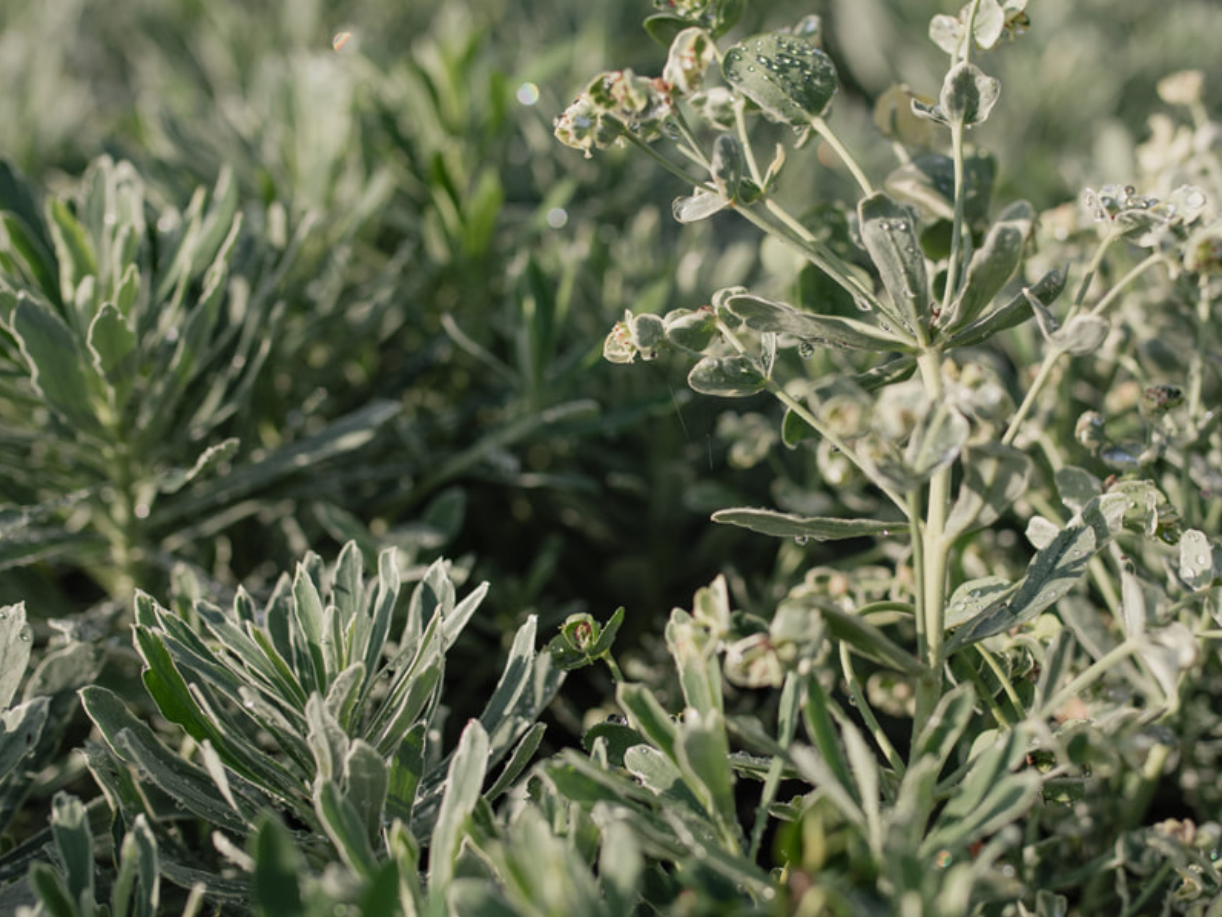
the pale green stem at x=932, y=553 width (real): 5 mm
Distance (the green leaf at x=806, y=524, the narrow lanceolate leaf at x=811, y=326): 36 mm
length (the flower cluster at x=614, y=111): 21 mm
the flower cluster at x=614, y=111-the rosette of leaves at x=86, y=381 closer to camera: the flower cluster
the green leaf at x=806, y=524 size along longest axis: 33 mm
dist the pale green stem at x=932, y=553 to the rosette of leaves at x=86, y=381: 181 mm
